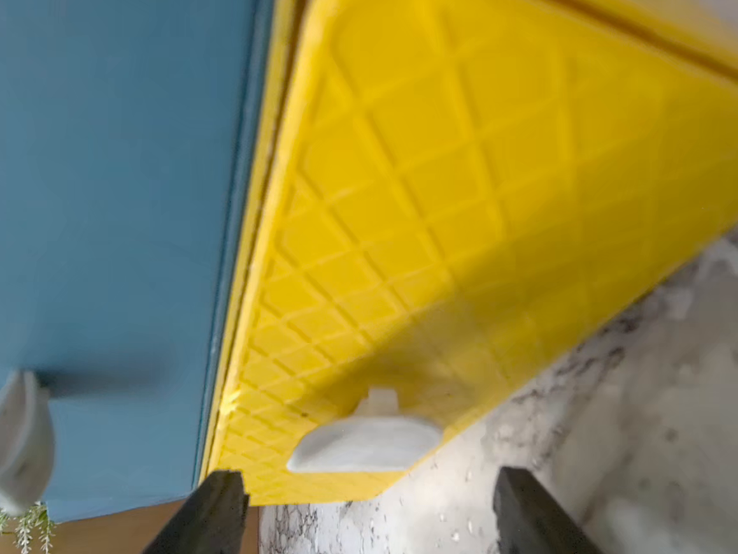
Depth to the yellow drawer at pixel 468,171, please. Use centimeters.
about 5.3 cm

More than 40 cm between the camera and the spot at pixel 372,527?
no

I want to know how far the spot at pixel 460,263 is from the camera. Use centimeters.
about 6.7 cm

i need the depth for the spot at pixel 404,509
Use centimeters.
about 17.3 cm

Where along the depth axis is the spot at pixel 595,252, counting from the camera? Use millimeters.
about 68 mm

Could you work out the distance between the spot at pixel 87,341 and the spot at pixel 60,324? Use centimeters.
about 0.6 cm

